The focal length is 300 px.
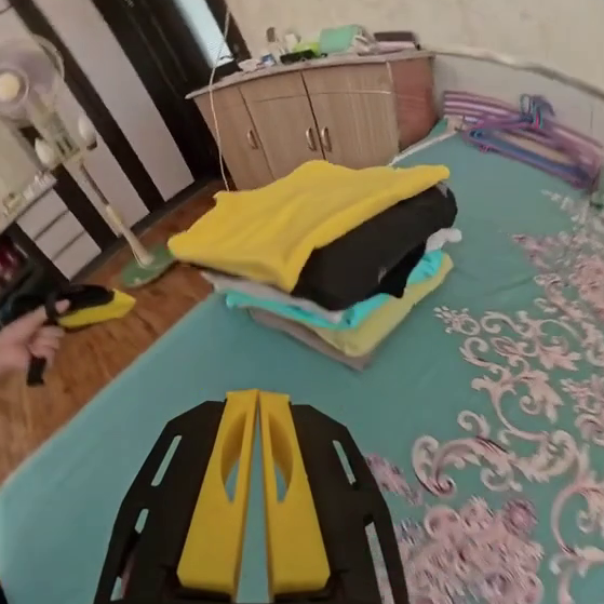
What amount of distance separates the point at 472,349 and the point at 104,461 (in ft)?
2.195

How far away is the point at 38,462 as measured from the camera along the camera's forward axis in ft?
1.336

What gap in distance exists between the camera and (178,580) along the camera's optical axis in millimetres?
41

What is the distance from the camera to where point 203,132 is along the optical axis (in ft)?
8.399

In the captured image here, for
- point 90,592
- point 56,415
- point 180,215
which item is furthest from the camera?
point 180,215

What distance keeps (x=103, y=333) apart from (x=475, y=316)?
2049mm

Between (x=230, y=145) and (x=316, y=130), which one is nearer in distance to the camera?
(x=316, y=130)

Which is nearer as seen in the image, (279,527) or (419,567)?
(279,527)

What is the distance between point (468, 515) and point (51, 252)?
2976 mm

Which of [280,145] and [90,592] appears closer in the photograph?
[90,592]

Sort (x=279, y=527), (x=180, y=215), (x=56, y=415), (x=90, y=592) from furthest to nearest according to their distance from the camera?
(x=180, y=215)
(x=56, y=415)
(x=90, y=592)
(x=279, y=527)

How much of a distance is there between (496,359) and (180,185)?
9.871ft

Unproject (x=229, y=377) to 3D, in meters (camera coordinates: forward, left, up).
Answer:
(0.504, 0.125, -0.128)

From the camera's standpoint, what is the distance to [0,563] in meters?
0.227

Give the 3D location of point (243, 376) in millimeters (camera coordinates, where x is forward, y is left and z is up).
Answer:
(502, 99, -125)

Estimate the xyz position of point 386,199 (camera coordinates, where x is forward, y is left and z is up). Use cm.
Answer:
(38.8, -10.8, 13.3)

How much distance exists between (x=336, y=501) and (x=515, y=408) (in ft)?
1.521

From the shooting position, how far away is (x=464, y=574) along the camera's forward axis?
24.1 centimetres

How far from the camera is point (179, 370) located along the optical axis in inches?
21.03

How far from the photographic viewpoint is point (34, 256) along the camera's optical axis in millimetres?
1938

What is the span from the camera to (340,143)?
1338 mm

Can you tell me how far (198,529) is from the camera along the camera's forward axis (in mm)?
53

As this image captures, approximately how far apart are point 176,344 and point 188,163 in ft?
8.900
